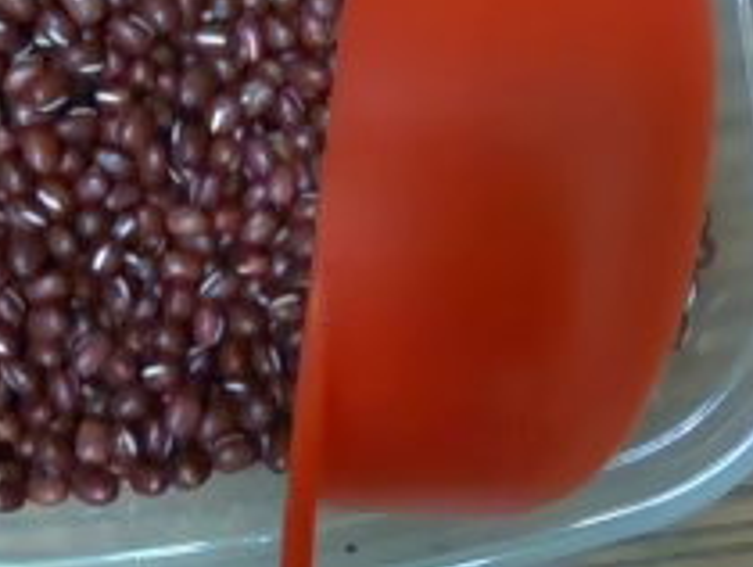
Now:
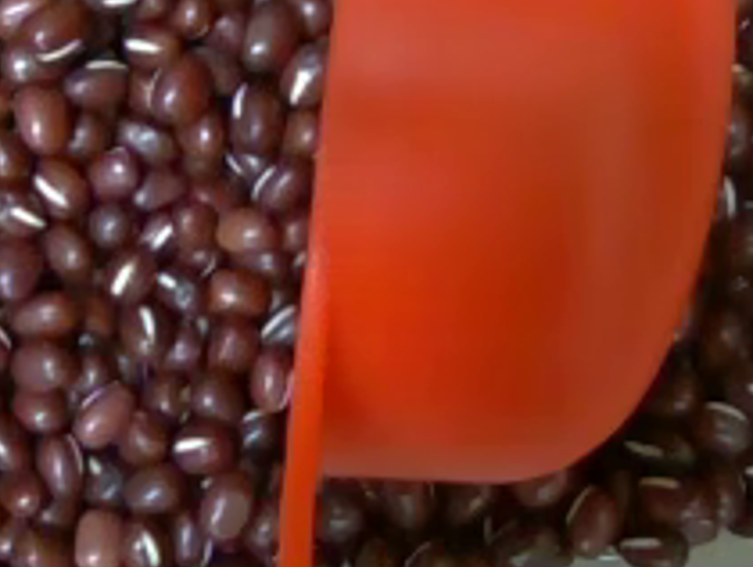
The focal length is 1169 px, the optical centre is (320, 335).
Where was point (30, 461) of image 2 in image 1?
[42, 387]
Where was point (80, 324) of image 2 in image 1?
[72, 292]
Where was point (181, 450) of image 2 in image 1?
[147, 375]
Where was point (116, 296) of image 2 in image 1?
[96, 271]
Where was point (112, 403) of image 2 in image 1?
[98, 345]
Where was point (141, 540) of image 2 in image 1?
[122, 437]
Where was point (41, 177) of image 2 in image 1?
[41, 191]
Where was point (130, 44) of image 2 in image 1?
[99, 97]
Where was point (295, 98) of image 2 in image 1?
[215, 128]
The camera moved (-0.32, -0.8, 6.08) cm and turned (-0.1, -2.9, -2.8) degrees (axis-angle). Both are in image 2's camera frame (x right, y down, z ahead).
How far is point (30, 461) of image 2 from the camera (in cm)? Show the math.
Match in image 1: (42, 387)
Lens distortion: small
With the camera's turn undone = (42, 387) rotated by (0.1, 2.9, 2.8) degrees = (102, 372)
Parallax in y = 372 - 461 = -89 px
Pixels from centre = 372 - 335 = 37 px
Depth = (focal length * move down - pixels from centre * move ahead) / parallax = (1169 * (-0.8) - 37 * 6.08) / (-89) = (-935.2 - 224.96) / (-89) = -1160.16 / (-89) = 13.0 cm
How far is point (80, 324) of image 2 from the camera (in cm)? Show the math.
Match in image 1: (72, 292)
Lens distortion: small
With the camera's turn undone = (72, 292) rotated by (0.1, 2.9, 2.8) degrees = (136, 280)
Parallax in x = 136 - 80 = 56 px
Pixels from centre = 136 - 320 = -184 px
Depth = (focal length * move right - pixels from centre * move ahead) / parallax = (1169 * (-0.32) - (-184) * 6.08) / 56 = (-374.08 - (-1118.72)) / 56 = 744.64 / 56 = 13.3 cm
